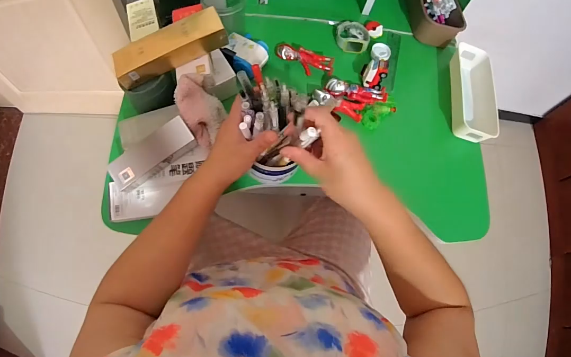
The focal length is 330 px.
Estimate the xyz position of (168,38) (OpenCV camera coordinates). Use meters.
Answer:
(-0.168, -0.199, 0.414)

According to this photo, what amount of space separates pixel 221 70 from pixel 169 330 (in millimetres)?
389

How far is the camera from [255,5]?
60.9 cm

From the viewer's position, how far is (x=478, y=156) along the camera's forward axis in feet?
1.89

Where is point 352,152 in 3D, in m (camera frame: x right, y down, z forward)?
(0.074, -0.028, 0.354)

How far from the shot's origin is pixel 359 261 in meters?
0.66

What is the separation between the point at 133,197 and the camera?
0.47m

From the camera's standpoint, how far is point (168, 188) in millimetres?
478

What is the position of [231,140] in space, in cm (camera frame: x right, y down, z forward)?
(-6.9, -4.9, 41.1)

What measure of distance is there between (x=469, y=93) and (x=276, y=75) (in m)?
0.43

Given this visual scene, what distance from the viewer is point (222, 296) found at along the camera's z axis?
358mm

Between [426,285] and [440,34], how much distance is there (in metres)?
0.51

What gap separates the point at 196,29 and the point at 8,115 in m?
1.50

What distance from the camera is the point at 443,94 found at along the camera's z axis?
1.985ft

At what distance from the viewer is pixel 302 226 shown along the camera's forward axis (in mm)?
720

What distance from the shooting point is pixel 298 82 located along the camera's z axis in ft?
1.88
